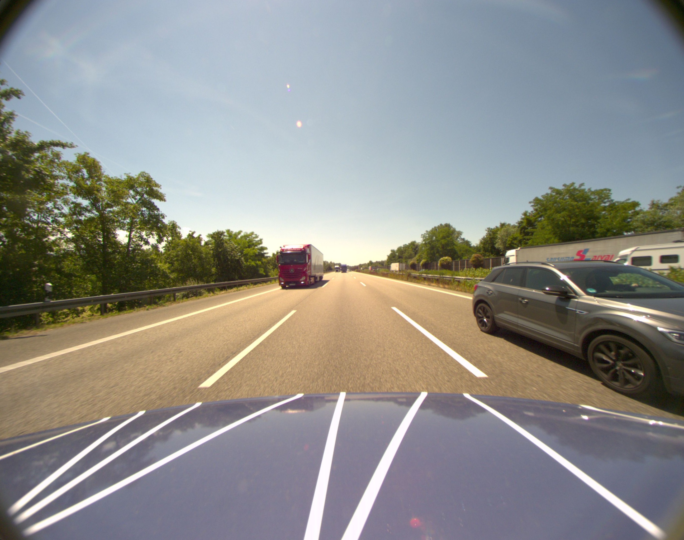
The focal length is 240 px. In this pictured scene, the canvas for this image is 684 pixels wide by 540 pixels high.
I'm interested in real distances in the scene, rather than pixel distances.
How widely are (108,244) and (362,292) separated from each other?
48.4ft

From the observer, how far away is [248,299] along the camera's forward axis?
561 inches

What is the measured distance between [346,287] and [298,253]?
5.01 m

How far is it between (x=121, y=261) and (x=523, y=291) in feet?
58.0

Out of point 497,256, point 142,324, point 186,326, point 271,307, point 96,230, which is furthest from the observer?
point 497,256

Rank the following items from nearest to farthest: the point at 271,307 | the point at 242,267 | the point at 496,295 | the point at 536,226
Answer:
the point at 496,295 → the point at 271,307 → the point at 242,267 → the point at 536,226

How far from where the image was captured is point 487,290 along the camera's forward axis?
6036 mm

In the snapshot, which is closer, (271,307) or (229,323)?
(229,323)

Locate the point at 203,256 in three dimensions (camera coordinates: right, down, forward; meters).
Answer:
(-12.52, -1.45, 21.55)

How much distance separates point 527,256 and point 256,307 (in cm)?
2943

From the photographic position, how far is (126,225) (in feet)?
53.2

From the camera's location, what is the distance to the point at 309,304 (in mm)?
11502

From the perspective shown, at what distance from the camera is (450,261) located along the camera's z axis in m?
65.6

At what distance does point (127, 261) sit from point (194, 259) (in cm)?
938

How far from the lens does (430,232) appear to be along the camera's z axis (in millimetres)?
79518

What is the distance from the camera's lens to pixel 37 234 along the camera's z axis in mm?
10213

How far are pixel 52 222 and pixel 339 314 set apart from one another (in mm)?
16328

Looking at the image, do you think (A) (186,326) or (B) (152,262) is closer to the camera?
(A) (186,326)

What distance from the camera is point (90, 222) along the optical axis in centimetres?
1258

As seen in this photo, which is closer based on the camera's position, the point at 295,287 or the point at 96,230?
the point at 96,230

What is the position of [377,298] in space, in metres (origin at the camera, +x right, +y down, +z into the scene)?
(1.79, 1.37, 12.57)

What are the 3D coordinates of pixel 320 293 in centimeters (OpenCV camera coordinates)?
(-158, 140, 1644)

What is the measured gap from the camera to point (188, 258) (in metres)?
21.9
